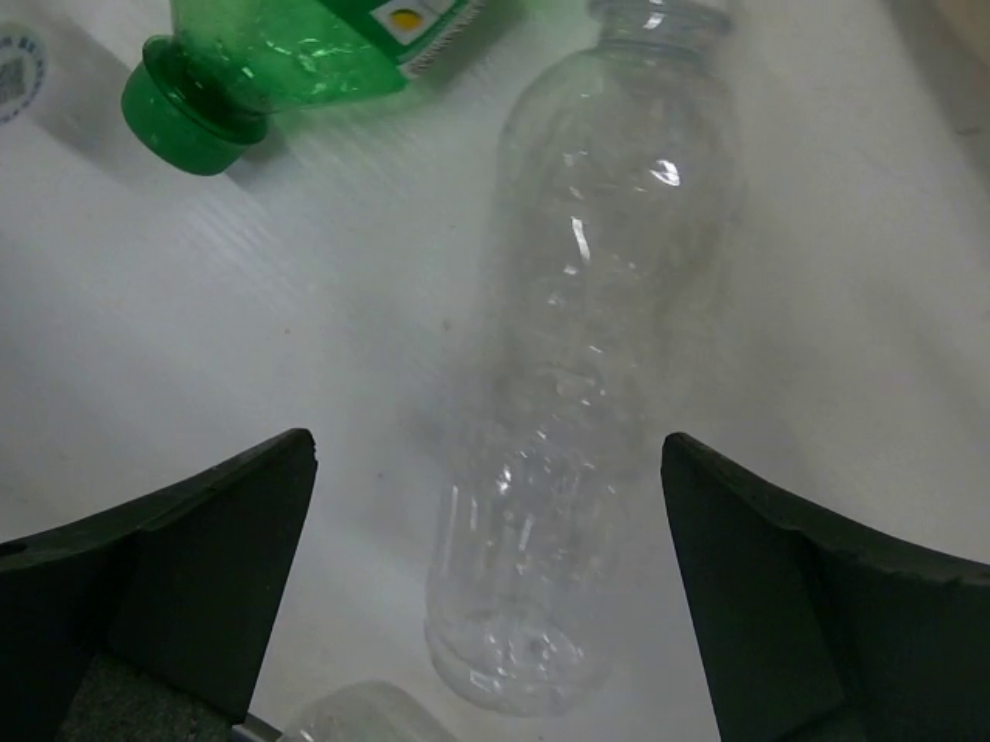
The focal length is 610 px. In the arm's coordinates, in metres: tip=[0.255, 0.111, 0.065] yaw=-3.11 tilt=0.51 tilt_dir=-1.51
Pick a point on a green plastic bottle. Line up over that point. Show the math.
Green plastic bottle: pixel (242, 61)
Spot straight below the gripper: (495, 365)
Offset right in the picture ≈ -0.059 m
Offset up in the picture ≈ 0.089 m
Picture right, in the arm's axes = (cos(yaw), sin(yaw)) = (cos(-3.11), sin(-3.11)) = (-1.000, -0.032)
Picture up, in the arm's axes = (-sin(yaw), cos(yaw)) = (0.032, -1.000)
Move = offset right * picture right + offset up * picture up = -0.059 * (-1.000, -0.032) + 0.089 * (0.032, -1.000) = (0.062, -0.087) m
Target = tip + move = (0.255, 0.111) + (0.062, -0.087) = (0.317, 0.024) m
Length of the move = sqrt(0.062^2 + (-0.087)^2) = 0.107 m
Lined up before moving (within 0.02 m)? 0.107 >= 0.02, so no
